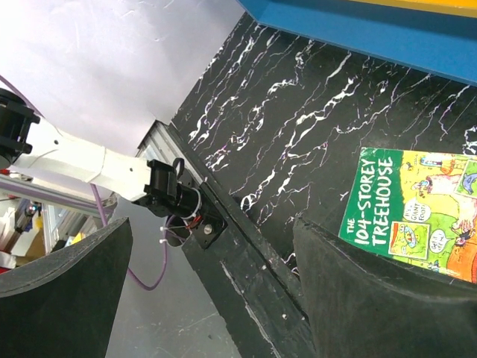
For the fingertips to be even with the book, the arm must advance 112 millimeters.
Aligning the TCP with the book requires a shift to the right.
